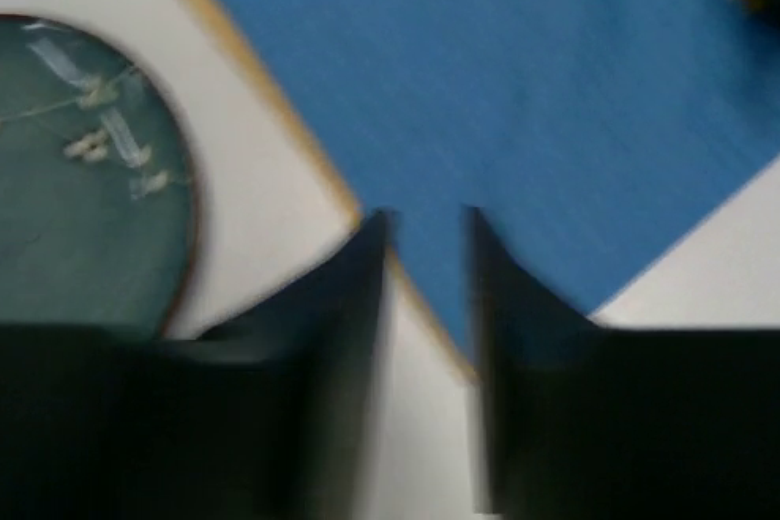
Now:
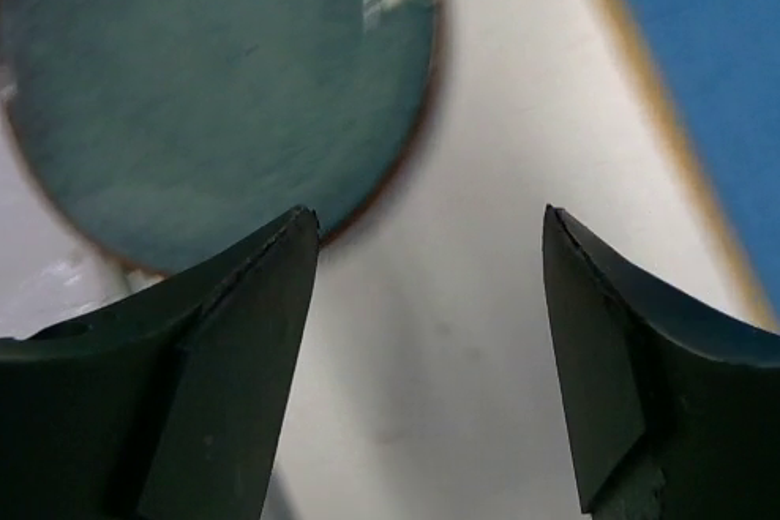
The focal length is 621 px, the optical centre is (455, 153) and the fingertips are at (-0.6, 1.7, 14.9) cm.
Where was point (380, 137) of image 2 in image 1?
[155, 293]
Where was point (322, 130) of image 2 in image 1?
[102, 295]
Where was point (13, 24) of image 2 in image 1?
out of view
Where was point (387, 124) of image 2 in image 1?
[160, 281]
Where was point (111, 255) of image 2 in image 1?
out of view
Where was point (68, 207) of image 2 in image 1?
out of view
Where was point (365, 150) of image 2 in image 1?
[142, 306]
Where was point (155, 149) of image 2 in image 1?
out of view
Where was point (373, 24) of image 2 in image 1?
[140, 204]
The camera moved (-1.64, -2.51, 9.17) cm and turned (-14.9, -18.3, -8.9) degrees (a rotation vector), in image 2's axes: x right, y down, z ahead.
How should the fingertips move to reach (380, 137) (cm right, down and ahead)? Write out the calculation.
Same point in image 1: (155, 293)
Lens distortion: small
Without the rotation = (155, 293) rotated by (14.9, 18.3, 8.9) degrees = (372, 95)
Parallax in y = 95 - 137 = -42 px
Pixels from centre = 95 - 153 = -58 px
Depth = (focal length * move down - pixels from centre * move ahead) / parallax = (621 * (-2.51) - (-58) * 9.17) / (-42) = (-1558.71 - (-531.86)) / (-42) = -1026.85 / (-42) = 24.4 cm
Right of the camera = (x - centre x) * depth / focal length = (380 - 455) * 24.4 / 621 = -2.9 cm
Down from the camera = (y - centre y) * depth / focal length = (137 - 153) * 24.4 / 621 = -0.6 cm
Offset = (right, down, depth) - fingertips = (-2.9, -0.6, 24.4) - (-0.6, 1.7, 14.9) = (-2.3, -2.3, 9.5) cm
Between the fingers? no
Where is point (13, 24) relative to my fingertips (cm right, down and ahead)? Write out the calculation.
Same point in image 1: out of view, so can't triangulate
Depth: about 28.2 cm
Right of the camera: about -20.4 cm
Down from the camera: about -5.9 cm
Offset = (right, down, depth) - fingertips = (-20.4, -5.9, 28.2) - (-0.6, 1.7, 14.9) = (-19.8, -7.6, 13.3) cm
Between the fingers? no
